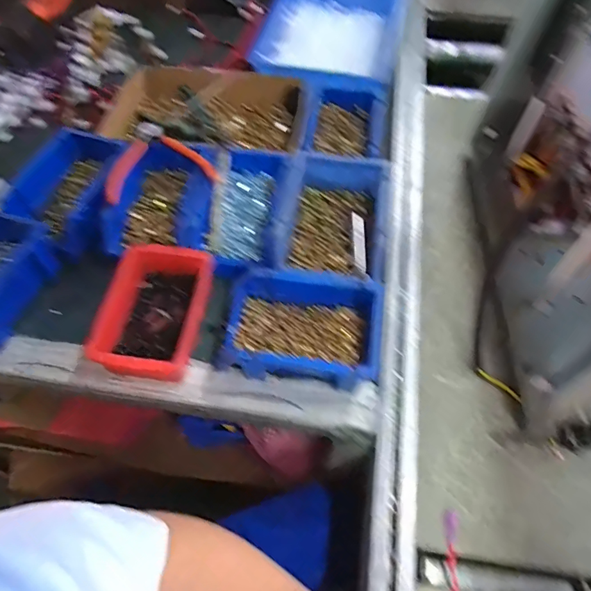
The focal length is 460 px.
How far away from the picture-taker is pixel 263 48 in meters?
0.73

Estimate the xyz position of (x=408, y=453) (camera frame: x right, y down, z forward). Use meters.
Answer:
(0.119, 0.166, 0.484)

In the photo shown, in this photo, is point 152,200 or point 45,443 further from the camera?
point 45,443

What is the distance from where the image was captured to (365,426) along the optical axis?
47.2 centimetres

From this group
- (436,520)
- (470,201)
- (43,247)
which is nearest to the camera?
(436,520)

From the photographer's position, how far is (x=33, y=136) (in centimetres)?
71.2

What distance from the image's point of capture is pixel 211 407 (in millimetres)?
478

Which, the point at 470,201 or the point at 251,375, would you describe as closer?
the point at 251,375

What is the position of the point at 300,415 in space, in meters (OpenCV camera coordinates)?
(0.006, 0.124, 0.477)

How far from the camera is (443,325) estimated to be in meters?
0.56

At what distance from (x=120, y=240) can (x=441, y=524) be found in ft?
1.55

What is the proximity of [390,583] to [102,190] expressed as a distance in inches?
20.46

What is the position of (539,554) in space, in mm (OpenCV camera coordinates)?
(234, 248, 442)

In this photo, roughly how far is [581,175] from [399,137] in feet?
1.03

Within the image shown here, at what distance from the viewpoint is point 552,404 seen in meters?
0.44

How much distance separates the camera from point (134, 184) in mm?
564

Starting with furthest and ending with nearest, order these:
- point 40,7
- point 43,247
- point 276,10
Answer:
point 40,7 > point 276,10 > point 43,247

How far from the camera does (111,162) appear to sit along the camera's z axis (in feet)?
1.87

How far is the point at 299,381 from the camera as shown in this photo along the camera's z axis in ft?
1.59

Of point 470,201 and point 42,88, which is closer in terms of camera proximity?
point 470,201

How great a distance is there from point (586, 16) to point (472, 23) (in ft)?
1.85

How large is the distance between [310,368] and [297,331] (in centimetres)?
4.6

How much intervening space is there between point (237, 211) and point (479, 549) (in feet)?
1.47
